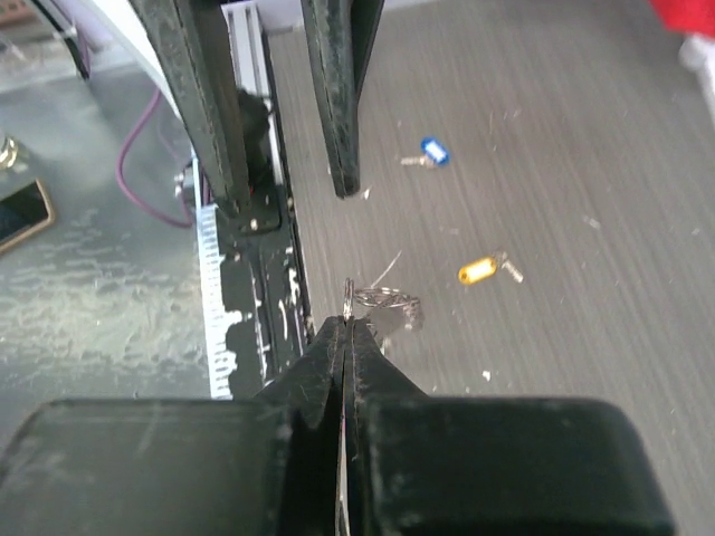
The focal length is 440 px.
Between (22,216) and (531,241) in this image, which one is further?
(22,216)

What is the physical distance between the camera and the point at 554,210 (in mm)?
566

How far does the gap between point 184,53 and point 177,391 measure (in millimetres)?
518

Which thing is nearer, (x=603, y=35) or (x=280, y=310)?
(x=280, y=310)

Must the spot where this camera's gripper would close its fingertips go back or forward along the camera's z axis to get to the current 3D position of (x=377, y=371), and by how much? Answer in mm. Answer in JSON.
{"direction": "back", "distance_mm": 55}

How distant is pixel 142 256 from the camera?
0.598 m

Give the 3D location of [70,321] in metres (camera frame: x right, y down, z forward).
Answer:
(-0.373, 0.064, 0.577)

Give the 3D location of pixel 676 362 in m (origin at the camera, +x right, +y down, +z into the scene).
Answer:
(0.371, 0.102, 0.496)

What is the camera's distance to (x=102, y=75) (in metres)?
0.711

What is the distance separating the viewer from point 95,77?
2.329ft

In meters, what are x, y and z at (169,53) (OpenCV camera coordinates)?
(-0.037, -0.045, 0.089)

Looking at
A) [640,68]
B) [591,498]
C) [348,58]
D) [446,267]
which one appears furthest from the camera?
[640,68]

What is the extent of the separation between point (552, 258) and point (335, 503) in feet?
1.768

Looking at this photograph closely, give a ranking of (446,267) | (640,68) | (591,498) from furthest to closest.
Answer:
(640,68) > (446,267) > (591,498)

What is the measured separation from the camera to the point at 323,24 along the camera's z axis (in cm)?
8.9

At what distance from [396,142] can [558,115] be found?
230 mm

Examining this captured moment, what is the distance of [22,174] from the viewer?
0.660 meters

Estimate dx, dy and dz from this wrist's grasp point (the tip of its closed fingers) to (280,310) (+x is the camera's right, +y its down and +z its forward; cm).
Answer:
(-8.7, 3.0, 40.8)

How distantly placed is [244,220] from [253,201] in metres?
0.030

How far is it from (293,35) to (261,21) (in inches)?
2.66

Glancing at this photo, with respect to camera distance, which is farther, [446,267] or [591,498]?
[446,267]

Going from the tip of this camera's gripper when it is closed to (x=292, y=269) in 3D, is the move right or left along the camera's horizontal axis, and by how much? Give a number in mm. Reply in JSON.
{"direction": "left", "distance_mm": 75}

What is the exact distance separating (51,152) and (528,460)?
82.0 centimetres

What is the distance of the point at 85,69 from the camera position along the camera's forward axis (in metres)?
0.706

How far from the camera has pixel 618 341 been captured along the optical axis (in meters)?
0.509

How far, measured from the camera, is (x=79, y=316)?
578 millimetres

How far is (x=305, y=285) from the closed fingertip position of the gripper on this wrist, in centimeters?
42.2
